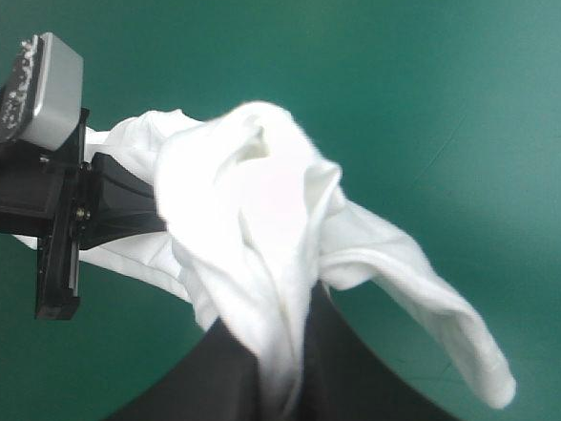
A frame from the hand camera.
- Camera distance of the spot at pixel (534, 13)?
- About 10.2 inches.
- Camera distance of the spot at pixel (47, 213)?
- About 9.6 inches.
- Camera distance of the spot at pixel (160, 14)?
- About 15.9 inches.
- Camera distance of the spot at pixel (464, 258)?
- About 10.5 inches.
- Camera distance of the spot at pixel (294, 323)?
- About 3.8 inches.
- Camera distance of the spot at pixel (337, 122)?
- About 12.3 inches.
